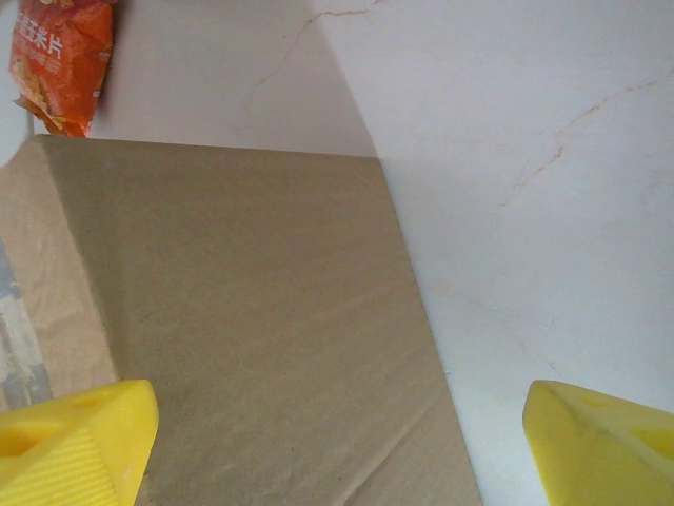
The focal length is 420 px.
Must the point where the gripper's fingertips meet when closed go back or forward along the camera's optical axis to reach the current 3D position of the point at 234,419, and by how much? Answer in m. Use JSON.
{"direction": "forward", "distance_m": 0.020}

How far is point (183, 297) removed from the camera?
0.113 meters

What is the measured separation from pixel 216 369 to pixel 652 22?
0.647ft

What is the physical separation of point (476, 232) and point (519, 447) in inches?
4.36

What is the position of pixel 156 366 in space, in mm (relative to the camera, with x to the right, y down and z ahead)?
(-44, 28, 102)

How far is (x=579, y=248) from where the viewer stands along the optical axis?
179mm

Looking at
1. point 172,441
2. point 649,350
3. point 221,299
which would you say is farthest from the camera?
point 649,350

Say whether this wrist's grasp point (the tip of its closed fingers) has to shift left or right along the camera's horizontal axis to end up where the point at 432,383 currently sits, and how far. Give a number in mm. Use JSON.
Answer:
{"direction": "right", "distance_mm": 47}

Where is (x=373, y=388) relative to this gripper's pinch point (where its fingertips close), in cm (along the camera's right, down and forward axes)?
(1.4, 2.1, 7.2)

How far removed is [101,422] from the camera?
0.249 ft

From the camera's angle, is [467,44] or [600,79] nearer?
[600,79]

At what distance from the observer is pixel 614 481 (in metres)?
0.066

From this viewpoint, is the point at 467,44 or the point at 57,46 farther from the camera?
the point at 57,46

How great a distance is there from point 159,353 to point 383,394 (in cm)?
9.8

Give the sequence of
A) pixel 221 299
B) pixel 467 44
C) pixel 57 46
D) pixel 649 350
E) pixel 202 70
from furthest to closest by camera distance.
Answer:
pixel 57 46 → pixel 202 70 → pixel 467 44 → pixel 649 350 → pixel 221 299

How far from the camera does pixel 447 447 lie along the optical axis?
20.1 centimetres

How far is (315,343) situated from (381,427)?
4.7 centimetres

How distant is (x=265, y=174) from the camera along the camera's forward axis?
154 mm

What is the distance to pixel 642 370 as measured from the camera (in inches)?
6.78

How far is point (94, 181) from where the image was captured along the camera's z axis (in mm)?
104

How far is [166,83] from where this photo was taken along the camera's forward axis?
0.326 m

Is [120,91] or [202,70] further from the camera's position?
[120,91]

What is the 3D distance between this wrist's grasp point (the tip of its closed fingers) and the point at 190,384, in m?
0.041

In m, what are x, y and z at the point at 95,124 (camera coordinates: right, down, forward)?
(-0.233, -0.124, 0.398)

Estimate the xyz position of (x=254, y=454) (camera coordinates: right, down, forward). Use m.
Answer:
(-0.022, 0.056, 0.115)

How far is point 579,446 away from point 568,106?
148 millimetres

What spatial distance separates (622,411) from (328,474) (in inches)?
3.56
